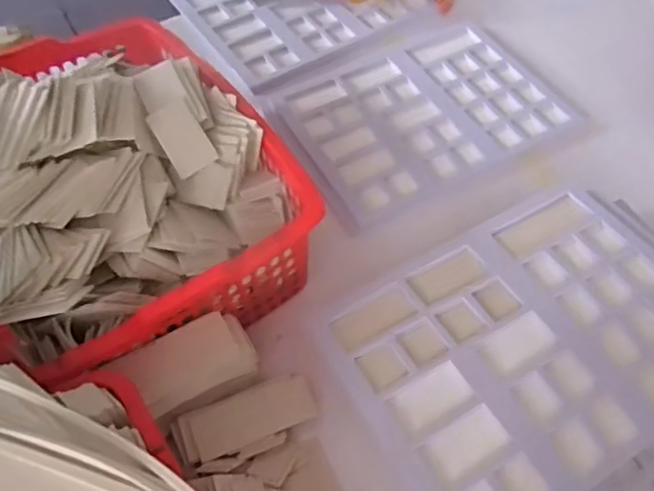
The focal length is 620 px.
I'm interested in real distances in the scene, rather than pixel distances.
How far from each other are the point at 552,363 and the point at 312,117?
626 mm

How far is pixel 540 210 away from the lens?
818mm

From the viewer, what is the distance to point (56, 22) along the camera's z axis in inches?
88.70

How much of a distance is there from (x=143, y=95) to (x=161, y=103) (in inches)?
1.14

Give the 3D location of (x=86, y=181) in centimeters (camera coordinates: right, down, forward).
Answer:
(-26.1, -6.9, 75.6)

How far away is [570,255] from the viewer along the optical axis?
30.07 inches

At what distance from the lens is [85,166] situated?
763 mm

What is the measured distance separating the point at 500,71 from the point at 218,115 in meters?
0.526

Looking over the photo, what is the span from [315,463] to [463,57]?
30.12 inches

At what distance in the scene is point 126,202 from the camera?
0.753 metres

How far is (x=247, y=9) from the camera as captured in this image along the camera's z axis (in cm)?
130.1

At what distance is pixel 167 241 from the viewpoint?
0.751 metres

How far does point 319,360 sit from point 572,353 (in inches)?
11.61

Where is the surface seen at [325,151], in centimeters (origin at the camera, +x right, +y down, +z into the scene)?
(0.3, -15.0, 102.9)

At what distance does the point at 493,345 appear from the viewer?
694 mm

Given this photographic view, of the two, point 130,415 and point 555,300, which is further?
point 555,300

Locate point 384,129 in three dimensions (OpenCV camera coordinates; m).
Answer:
(0.099, -0.192, 1.047)

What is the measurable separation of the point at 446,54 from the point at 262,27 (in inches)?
14.24

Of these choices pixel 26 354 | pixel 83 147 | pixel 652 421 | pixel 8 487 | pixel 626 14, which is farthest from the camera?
pixel 626 14

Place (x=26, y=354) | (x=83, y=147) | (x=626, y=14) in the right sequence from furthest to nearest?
(x=626, y=14)
(x=83, y=147)
(x=26, y=354)

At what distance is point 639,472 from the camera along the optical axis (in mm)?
590

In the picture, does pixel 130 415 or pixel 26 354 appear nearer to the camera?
pixel 130 415

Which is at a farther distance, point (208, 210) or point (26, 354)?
point (208, 210)
